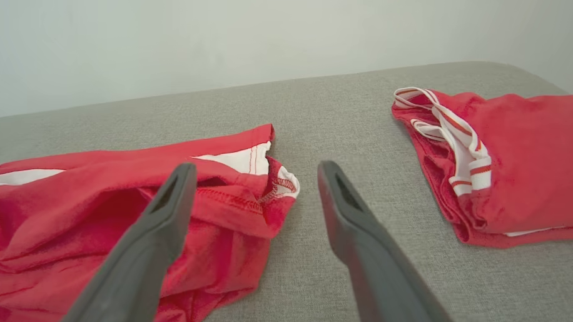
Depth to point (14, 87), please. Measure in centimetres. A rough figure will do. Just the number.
64
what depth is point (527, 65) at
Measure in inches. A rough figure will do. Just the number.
25
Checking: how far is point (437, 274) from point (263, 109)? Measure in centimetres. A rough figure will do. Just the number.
26
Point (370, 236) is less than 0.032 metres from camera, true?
No.
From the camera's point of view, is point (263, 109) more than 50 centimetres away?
No.
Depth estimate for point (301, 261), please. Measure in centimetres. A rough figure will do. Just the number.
21
